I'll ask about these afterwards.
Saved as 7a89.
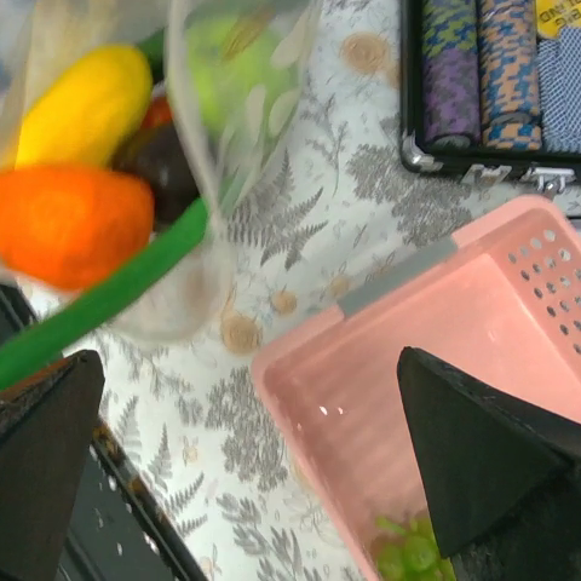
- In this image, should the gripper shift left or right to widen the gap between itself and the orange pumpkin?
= right
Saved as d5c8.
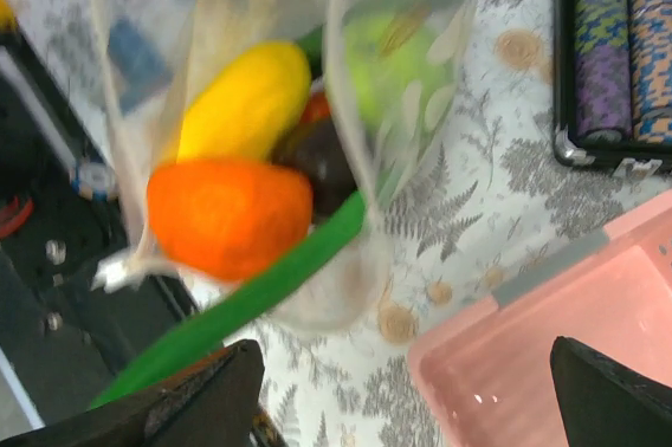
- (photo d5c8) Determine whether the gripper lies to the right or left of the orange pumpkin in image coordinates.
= right
